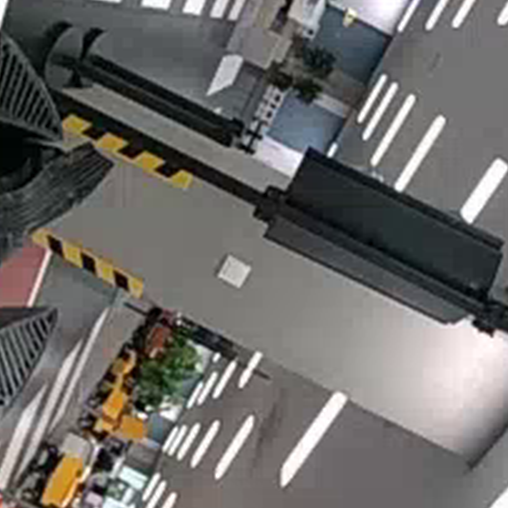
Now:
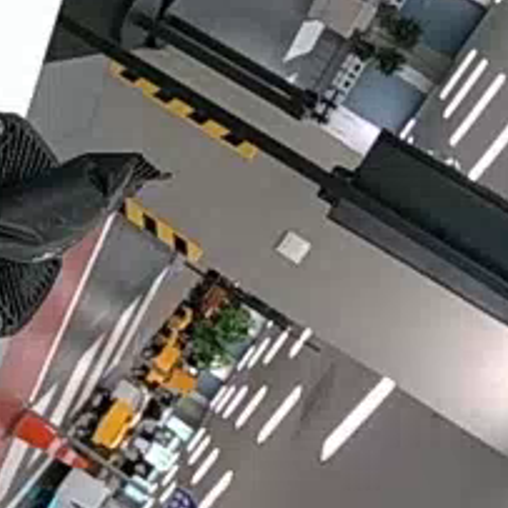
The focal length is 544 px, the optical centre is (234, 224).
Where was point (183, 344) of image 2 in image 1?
[130, 388]
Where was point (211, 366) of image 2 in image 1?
[160, 408]
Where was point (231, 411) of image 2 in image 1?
[185, 451]
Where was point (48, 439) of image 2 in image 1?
out of view
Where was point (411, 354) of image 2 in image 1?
[357, 365]
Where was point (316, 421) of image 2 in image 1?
[272, 448]
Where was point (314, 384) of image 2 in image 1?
[266, 411]
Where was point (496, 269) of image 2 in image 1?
[426, 270]
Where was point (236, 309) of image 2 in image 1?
[181, 346]
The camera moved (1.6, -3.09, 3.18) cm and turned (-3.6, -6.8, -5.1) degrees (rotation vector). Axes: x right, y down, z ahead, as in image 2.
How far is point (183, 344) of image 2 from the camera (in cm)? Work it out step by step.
Same point in image 1: (130, 388)
Lens distortion: small
Without the rotation = (130, 388) rotated by (3.6, 6.8, 5.1) degrees = (185, 342)
Parallax in x = 185 − 183 = 2 px, too small to triangulate
Depth ≈ 1036.9 cm
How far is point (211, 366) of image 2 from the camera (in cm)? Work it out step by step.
Same point in image 1: (160, 408)
Lens distortion: small
Without the rotation = (160, 408) rotated by (3.6, 6.8, 5.1) degrees = (212, 365)
Parallax in x = 212 − 211 = 1 px, too small to triangulate
Depth ≈ 1044.6 cm
